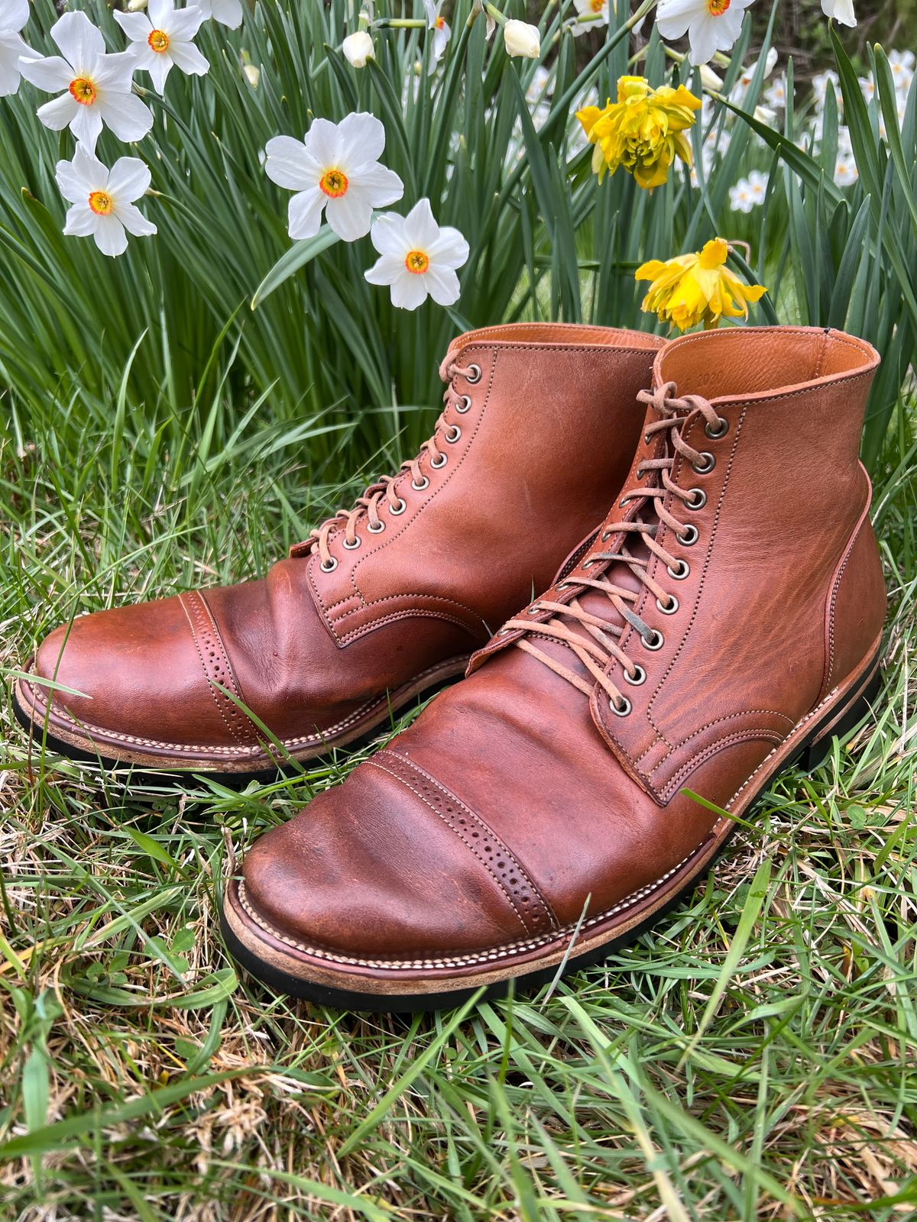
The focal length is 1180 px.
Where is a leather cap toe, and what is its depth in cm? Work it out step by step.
Location: (379, 877)
Opposite edges: (250, 852), (523, 908)
Size in the image = √((523 − 250)² + (908 − 852)²) = 279 px
True size ≈ 9.8 cm
Distance = focal length × true size / size in the image = 1180 × 9.8 / 279 = 41.4 cm
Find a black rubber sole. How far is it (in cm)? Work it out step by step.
Location: (543, 977)
Opposite edges: (274, 991), (880, 688)
Size in the image = √((880 − 274)² + (991 − 688)²) = 678 px
True size ≈ 23.8 cm
Distance = focal length × true size / size in the image = 1180 × 23.8 / 678 = 41.4 cm
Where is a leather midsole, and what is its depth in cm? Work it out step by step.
Location: (555, 945)
Opposite edges: (277, 969), (873, 676)
Size in the image = √((873 − 277)² + (969 − 676)²) = 664 px
True size ≈ 23.6 cm
Distance = focal length × true size / size in the image = 1180 × 23.6 / 664 = 41.9 cm
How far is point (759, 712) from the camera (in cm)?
46.6
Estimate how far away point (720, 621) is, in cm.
45.9
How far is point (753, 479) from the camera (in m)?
0.454
